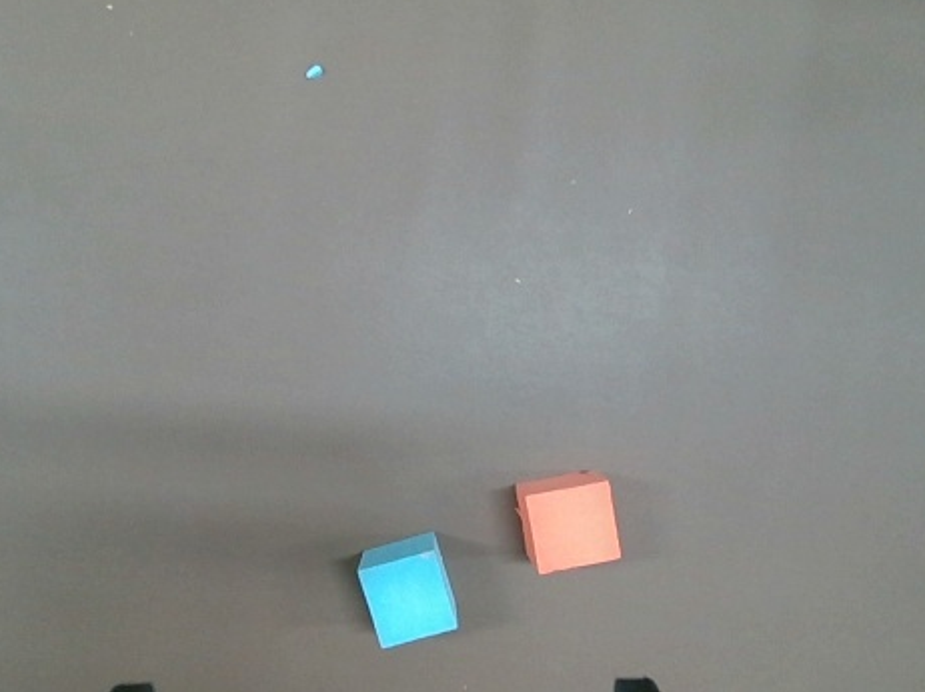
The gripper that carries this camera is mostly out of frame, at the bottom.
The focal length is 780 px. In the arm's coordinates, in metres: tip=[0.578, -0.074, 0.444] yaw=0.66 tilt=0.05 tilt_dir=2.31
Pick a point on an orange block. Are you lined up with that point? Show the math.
Orange block: pixel (565, 511)
Where the gripper would land: (422, 449)
Gap right in the picture ≈ 0.103 m
Gap up in the picture ≈ -0.040 m
Picture right, in the arm's axes = (cos(yaw), sin(yaw)) = (cos(0.66), sin(0.66)) = (0.790, 0.613)
Picture up, in the arm's axes = (-sin(yaw), cos(yaw)) = (-0.613, 0.790)
Move = gap right × picture right + gap up × picture up = 0.103 × (0.790, 0.613) + (-0.040) × (-0.613, 0.790) = (0.106, 0.032) m
New position = tip + move = (0.578, -0.074) + (0.106, 0.032) = (0.684, -0.042) m
Distance to move = √(0.106² + 0.032²) = 0.111 m
Lined up (within 0.02 m)? 0.111 ≥ 0.02, so no
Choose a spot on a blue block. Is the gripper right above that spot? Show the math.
Blue block: pixel (401, 575)
Where the gripper would land: (422, 449)
Gap right in the picture ≈ -0.015 m
Gap up in the picture ≈ -0.085 m
Picture right, in the arm's axes = (cos(yaw), sin(yaw)) = (cos(0.66), sin(0.66)) = (0.790, 0.613)
Picture up, in the arm's axes = (-sin(yaw), cos(yaw)) = (-0.613, 0.790)
Move = gap right × picture right + gap up × picture up = -0.015 × (0.790, 0.613) + (-0.085) × (-0.613, 0.790) = (0.040, -0.076) m
New position = tip + move = (0.578, -0.074) + (0.040, -0.076) = (0.618, -0.150) m
Distance to move = √(0.040² + (-0.076)²) = 0.086 m
Lined up (within 0.02 m)? 0.086 ≥ 0.02, so no
